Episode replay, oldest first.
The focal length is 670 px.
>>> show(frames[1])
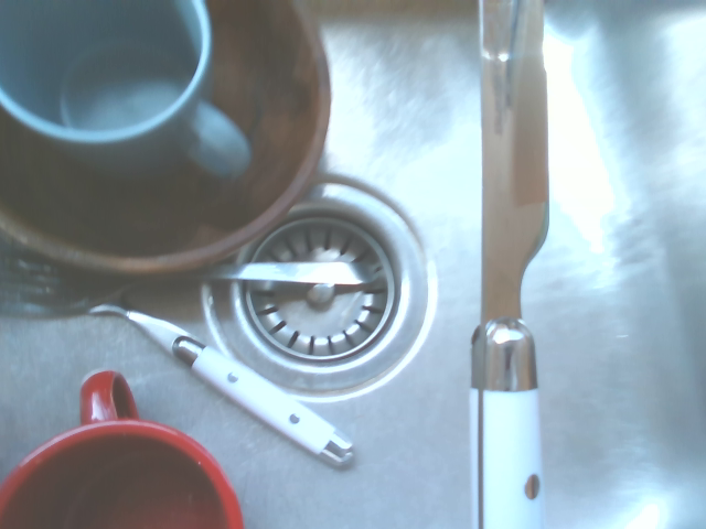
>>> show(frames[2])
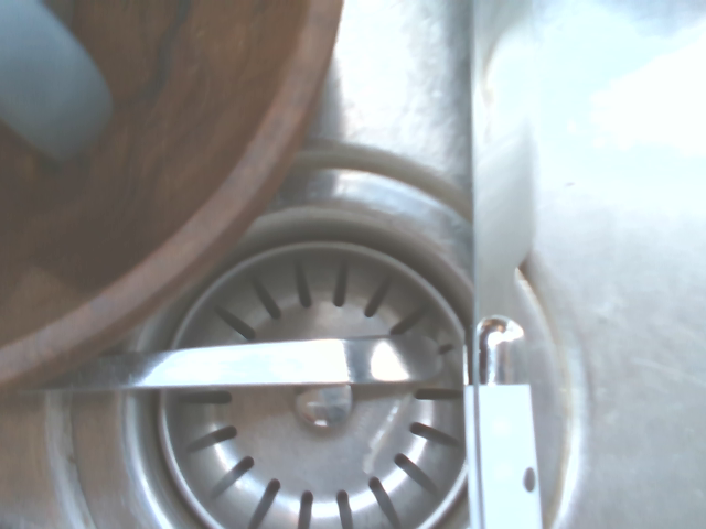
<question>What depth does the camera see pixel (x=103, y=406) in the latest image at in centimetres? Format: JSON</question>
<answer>{"value_cm": 15.6}</answer>
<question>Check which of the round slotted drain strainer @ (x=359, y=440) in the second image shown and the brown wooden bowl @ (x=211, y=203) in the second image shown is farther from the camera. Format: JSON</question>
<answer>{"value": "round slotted drain strainer"}</answer>
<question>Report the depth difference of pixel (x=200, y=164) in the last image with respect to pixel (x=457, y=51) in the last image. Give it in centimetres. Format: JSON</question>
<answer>{"value_cm": -3.3}</answer>
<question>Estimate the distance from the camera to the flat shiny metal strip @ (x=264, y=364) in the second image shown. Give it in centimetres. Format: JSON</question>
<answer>{"value_cm": 15.9}</answer>
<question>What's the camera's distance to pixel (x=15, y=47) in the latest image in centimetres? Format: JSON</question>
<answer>{"value_cm": 8.8}</answer>
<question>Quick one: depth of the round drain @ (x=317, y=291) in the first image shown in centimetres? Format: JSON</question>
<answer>{"value_cm": 35.3}</answer>
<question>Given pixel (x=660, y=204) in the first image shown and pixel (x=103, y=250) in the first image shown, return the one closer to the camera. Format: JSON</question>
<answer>{"value": "pixel (x=103, y=250) in the first image shown"}</answer>
